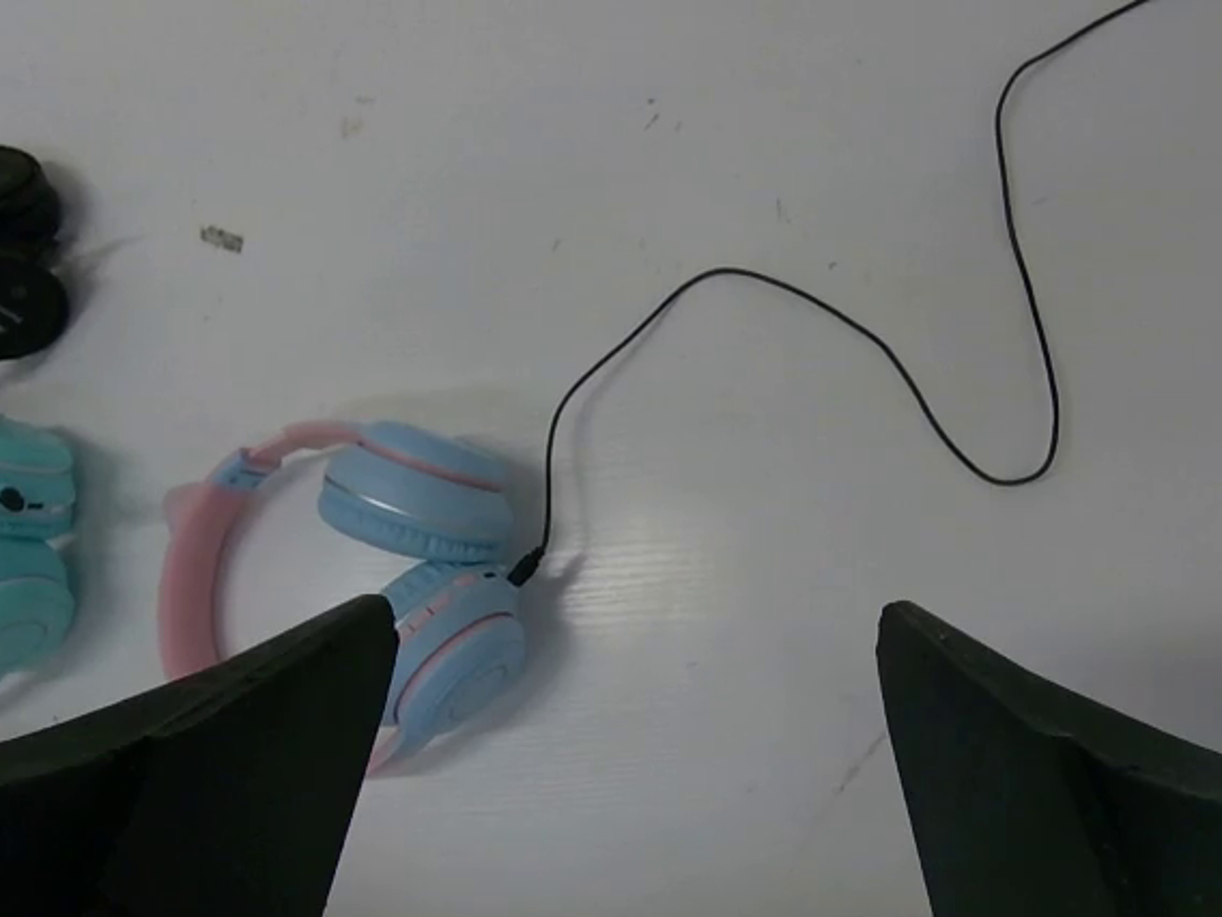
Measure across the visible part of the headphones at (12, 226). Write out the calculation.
Actual size ≈ 12.3 cm
Opposite edges: (12, 149), (12, 358)
Size in the image = 358 − 149 = 209 px
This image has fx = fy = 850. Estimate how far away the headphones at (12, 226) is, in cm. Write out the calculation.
Distance from the camera = focal length × actual size ÷ size in the image = 850 × 12.3 ÷ 209 = 50.0 cm
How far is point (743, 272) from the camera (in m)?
0.418
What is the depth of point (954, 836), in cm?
11.0
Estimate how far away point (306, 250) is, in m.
0.473
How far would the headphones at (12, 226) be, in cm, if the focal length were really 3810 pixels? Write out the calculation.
Distance from the camera = focal length × actual size ÷ size in the image = 3810 × 12.3 ÷ 209 = 224.2 cm
